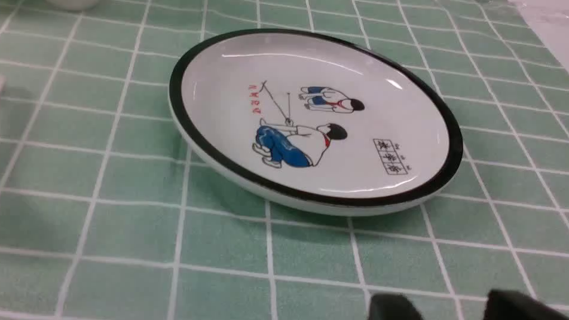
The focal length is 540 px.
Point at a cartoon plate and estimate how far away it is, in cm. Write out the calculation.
Pixel: (315, 119)
Opposite edges: (171, 75), (456, 170)
Size in pixels = sqrt((456 - 171)^2 + (170 - 75)^2) = 300 px
Real size: about 18.8 cm
Depth = focal length * real size / size in pixels = 540 * 18.8 / 300 = 33.8 cm
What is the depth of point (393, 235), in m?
0.31
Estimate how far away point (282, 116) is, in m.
0.37
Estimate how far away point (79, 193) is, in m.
0.30
